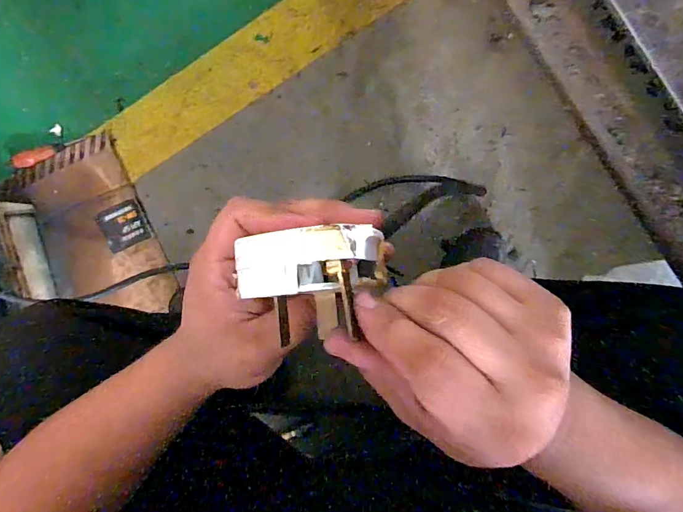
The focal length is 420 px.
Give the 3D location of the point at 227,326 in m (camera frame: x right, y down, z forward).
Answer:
(-0.063, 0.039, 0.226)

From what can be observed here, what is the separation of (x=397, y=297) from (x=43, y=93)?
0.93 m

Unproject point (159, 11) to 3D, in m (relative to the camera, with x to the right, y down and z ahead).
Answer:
(-0.369, -0.493, 0.823)

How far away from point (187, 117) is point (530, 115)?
624 mm

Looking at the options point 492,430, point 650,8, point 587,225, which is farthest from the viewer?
point 587,225

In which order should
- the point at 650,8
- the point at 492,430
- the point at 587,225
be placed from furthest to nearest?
1. the point at 587,225
2. the point at 650,8
3. the point at 492,430

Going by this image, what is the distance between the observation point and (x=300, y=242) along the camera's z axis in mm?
178

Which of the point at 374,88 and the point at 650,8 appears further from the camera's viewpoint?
the point at 374,88

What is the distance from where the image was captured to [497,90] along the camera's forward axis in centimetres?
76.8

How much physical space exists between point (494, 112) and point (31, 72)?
886mm

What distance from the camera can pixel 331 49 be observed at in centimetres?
78.5

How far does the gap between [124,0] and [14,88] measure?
0.901ft

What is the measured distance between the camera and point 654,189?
419mm

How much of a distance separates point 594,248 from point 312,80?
1.900 feet

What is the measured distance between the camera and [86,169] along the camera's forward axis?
2.580 ft

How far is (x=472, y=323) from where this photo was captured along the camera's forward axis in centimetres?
18.0

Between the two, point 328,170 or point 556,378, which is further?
point 328,170

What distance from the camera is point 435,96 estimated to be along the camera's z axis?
2.597 ft

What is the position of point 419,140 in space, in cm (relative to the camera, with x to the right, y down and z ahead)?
(14.5, -21.8, 81.1)

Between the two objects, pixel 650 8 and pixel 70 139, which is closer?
pixel 650 8

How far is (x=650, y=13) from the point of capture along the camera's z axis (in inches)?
12.12

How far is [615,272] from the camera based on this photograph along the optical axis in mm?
727

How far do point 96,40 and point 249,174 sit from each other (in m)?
0.43
